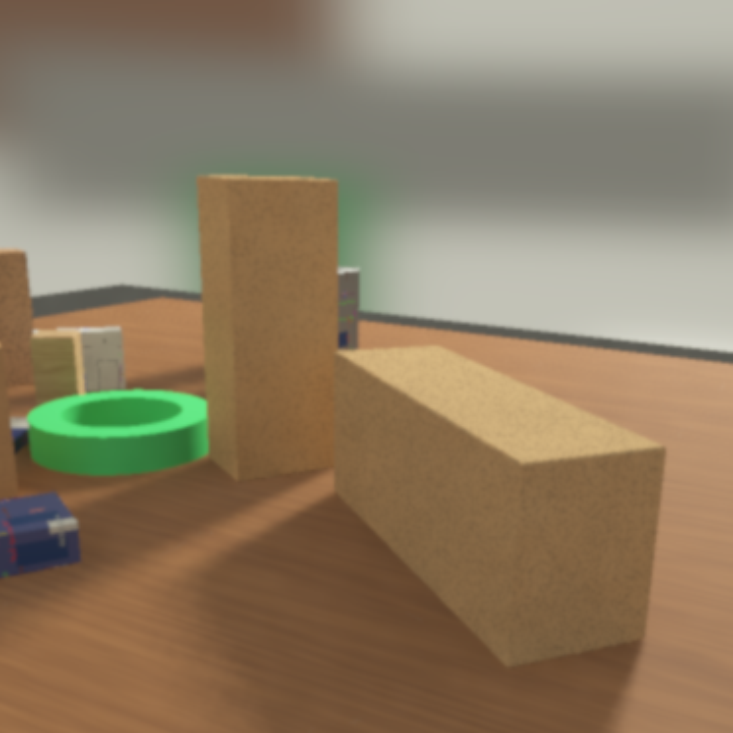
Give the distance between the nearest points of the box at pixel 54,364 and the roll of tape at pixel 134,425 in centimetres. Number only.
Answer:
1
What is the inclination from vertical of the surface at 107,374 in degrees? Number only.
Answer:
0
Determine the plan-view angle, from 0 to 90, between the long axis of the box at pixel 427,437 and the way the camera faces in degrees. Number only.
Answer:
21
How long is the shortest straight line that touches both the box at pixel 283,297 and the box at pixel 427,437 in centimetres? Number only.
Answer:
4
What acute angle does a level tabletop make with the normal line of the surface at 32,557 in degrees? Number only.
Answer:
0
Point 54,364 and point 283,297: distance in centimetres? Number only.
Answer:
21
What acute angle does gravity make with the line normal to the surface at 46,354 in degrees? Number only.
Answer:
90
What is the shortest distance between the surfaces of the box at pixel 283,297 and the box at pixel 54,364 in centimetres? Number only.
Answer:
12
